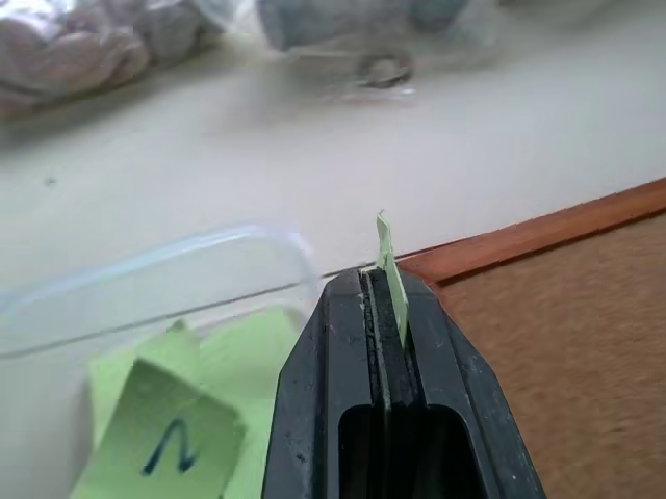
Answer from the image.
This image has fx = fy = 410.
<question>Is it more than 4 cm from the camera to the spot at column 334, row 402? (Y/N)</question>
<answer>Y</answer>
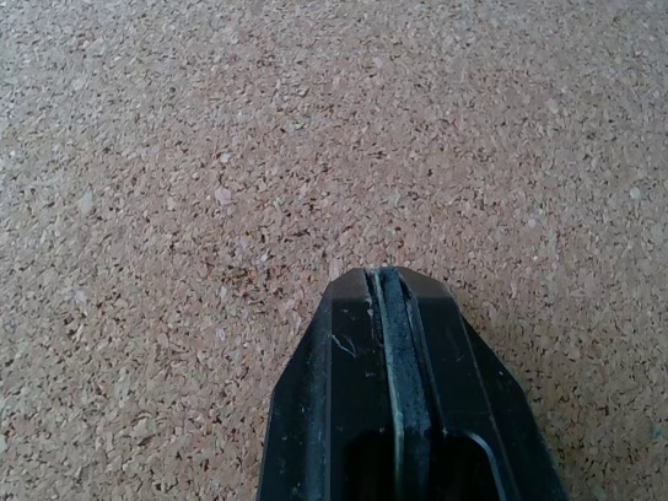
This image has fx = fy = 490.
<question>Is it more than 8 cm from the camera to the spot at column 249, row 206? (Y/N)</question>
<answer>Y</answer>
